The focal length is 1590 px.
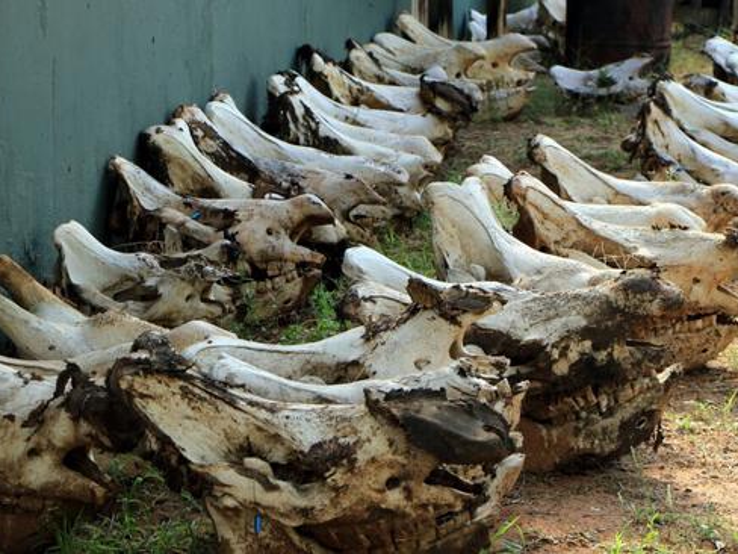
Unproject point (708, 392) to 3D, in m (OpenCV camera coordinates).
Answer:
(1.10, 0.38, 5.15)

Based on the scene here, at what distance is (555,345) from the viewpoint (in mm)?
4066

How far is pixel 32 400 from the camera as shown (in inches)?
143

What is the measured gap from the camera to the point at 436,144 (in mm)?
8302

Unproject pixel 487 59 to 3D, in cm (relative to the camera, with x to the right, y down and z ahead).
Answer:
(77, -142, 1034)

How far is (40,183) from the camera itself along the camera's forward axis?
526 cm

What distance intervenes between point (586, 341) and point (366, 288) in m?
0.75

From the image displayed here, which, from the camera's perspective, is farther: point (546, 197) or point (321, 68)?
point (321, 68)

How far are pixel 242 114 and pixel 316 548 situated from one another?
14.6 feet

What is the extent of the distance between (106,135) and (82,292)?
111 cm

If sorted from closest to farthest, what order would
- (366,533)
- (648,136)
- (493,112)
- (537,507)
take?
(366,533) < (537,507) < (648,136) < (493,112)

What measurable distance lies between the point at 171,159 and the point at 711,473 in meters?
2.68

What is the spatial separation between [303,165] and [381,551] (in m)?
3.47

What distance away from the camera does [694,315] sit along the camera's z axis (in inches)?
204

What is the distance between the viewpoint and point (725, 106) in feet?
27.2

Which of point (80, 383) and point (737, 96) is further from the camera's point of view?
point (737, 96)

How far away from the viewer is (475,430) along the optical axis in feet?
10.5

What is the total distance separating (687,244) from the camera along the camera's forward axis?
5.24m

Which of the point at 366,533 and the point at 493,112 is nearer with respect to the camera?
the point at 366,533

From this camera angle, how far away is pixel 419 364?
386 centimetres

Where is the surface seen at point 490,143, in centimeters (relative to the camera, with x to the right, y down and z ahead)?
(73, -80, 953)

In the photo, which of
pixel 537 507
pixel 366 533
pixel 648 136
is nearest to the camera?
pixel 366 533

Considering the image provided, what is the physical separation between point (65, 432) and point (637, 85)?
7662 mm
